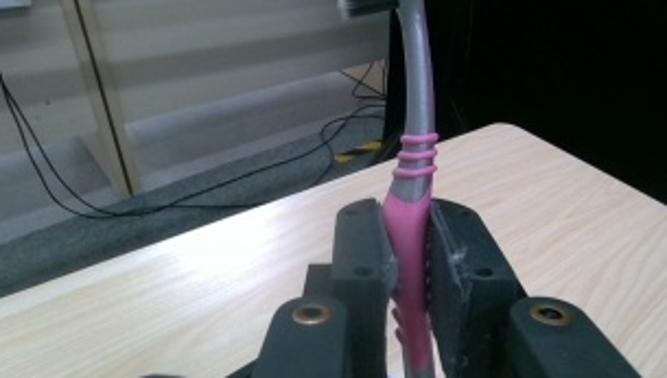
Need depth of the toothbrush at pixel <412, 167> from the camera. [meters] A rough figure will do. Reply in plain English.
The toothbrush at pixel <412, 167> is at a depth of 0.09 m.
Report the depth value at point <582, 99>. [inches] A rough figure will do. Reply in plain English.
Point <582, 99> lies at roughly 43 in from the camera.
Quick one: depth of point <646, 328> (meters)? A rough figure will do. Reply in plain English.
Seen from the camera, point <646, 328> lies at a depth of 0.34 m.
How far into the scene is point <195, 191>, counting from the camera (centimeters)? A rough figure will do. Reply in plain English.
Point <195, 191> has a depth from the camera of 166 cm.
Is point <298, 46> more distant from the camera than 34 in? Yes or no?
yes
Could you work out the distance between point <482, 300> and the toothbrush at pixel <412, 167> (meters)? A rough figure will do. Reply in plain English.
The straight-line distance between point <482, 300> and the toothbrush at pixel <412, 167> is 0.03 m.
